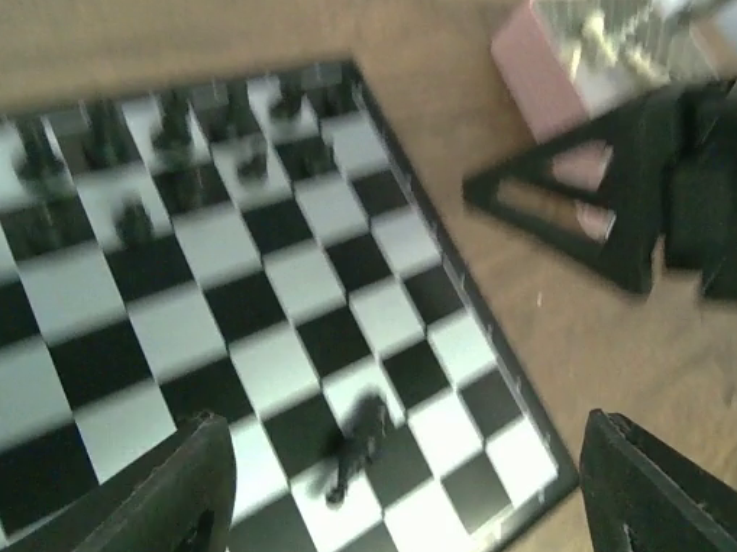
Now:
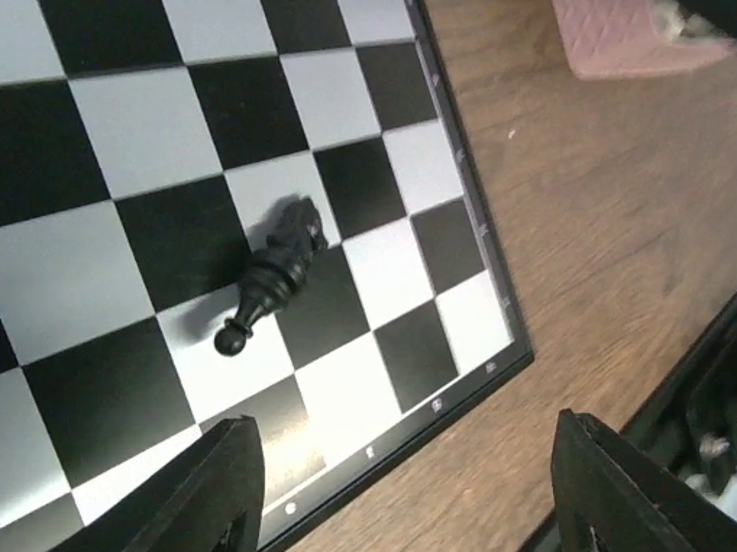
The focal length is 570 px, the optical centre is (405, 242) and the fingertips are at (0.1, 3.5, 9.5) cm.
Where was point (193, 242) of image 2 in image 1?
[307, 435]
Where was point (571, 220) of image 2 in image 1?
[609, 357]
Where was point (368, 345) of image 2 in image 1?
[435, 489]
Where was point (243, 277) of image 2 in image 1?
[339, 455]
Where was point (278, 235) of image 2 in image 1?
[359, 422]
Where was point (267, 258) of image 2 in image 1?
[351, 441]
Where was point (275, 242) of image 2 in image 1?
[358, 428]
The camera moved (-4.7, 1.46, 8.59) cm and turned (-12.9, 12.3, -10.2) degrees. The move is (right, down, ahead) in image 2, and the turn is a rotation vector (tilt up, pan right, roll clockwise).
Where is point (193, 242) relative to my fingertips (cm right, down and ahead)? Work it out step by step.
Same point in image 1: (307, 435)
Lens distortion: small
Corrected for the turn = (307, 435) rotated by (12.9, -12.3, 10.2) degrees = (159, 277)
Shift in y = 277 - 242 = 35 px
Pixels from centre = 277 - 242 = 35 px
Depth = (focal length · move down - pixels from centre · move ahead) / shift = (570 · 1.46 - 35 · 8.59) / 35 = (832.2 - 300.65) / 35 = 531.55 / 35 = 15.2 cm
Right of the camera = (x - centre x) · depth / focal length = (193 - 405) · 15.2 / 570 = -5.7 cm
Down from the camera = (y - centre y) · depth / focal length = (242 - 242) · 15.2 / 570 = 0.0 cm
Offset = (right, down, depth) - fingertips = (-5.7, 0.0, 15.2) - (0.1, 3.5, 9.5) = (-5.8, -3.5, 5.7) cm
Between the fingers? no
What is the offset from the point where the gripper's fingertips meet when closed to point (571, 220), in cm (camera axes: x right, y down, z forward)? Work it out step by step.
Same point in image 1: (609, 357)
Lens distortion: small
Corrected for the turn = (609, 357) rotated by (12.9, -12.3, 10.2) degrees = (465, 246)
Shift in x = 465 - 571 = -106 px
Pixels from centre = 465 - 405 = 60 px
Depth = (focal length · move right - pixels from centre · move ahead) / shift = (570 · (-4.7) - 60 · 8.59) / (-106) = (-2679 - 515.4) / (-106) = -3194.4 / (-106) = 30.1 cm
Right of the camera = (x - centre x) · depth / focal length = (571 - 405) · 30.1 / 570 = 8.8 cm
Down from the camera = (y - centre y) · depth / focal length = (220 - 242) · 30.1 / 570 = -1.2 cm
Offset = (right, down, depth) - fingertips = (8.8, -1.2, 30.1) - (0.1, 3.5, 9.5) = (8.7, -4.7, 20.6) cm
Between the fingers? no
